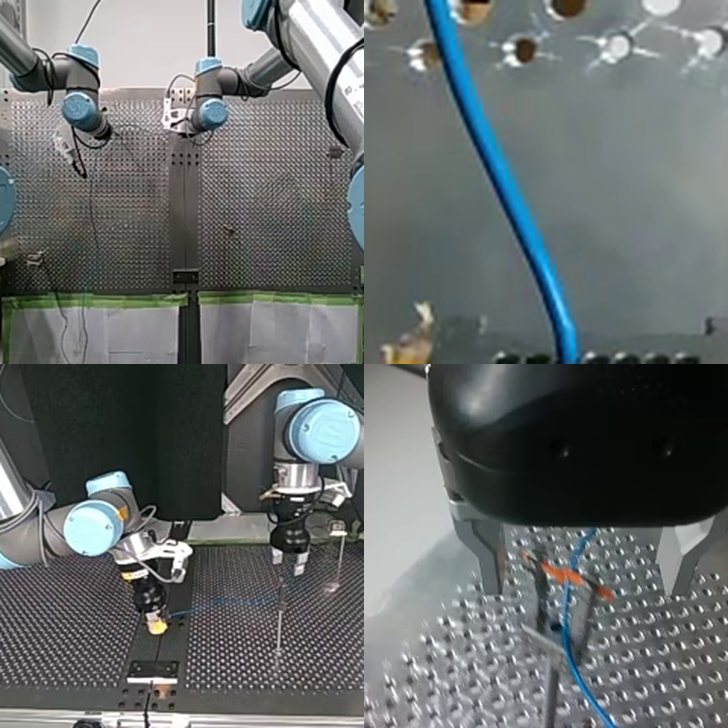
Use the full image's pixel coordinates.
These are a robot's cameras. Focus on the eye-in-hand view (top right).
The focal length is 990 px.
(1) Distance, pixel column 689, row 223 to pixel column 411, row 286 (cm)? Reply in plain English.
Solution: Pixel column 411, row 286 lies at a distance from pixel column 689, row 223 of about 6.2cm.
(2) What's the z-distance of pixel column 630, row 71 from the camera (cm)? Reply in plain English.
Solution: From where the picture was taken, pixel column 630, row 71 is about 21.0cm away.
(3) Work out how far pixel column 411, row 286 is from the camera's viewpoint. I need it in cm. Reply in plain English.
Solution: The z-distance from the camera to pixel column 411, row 286 is 21.8cm.
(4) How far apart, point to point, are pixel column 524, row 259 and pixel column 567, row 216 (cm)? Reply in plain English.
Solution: Pixel column 524, row 259 and pixel column 567, row 216 sit about 1.3cm from each other.
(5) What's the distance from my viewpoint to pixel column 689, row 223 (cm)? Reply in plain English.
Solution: Pixel column 689, row 223 is at a depth of 21.2cm.
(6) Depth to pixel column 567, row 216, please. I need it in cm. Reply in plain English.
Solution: Pixel column 567, row 216 is at a depth of 21.4cm.
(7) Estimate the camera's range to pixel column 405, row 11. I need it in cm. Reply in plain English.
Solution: The estimated depth of pixel column 405, row 11 from the camera is 21.2cm.
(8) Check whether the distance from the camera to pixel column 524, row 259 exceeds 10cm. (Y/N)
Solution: Y
